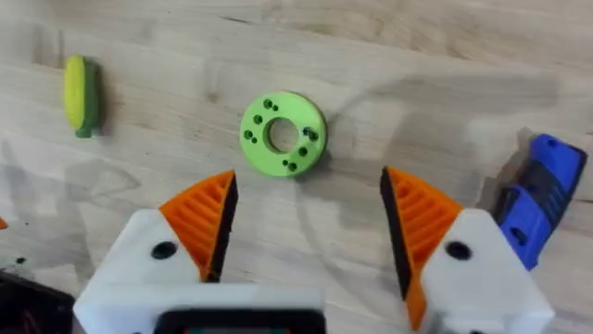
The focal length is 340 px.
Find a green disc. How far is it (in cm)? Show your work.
Pixel: (283, 105)
Edges: (239, 134), (326, 134)
Size in the image = 326 - 239 = 87 px
Physical size ≈ 9.0 cm
Depth = focal length * physical size / size in the image = 340 * 9.0 / 87 = 35.2 cm
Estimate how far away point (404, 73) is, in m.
0.333
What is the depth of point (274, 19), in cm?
35.0
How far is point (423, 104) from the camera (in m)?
0.334
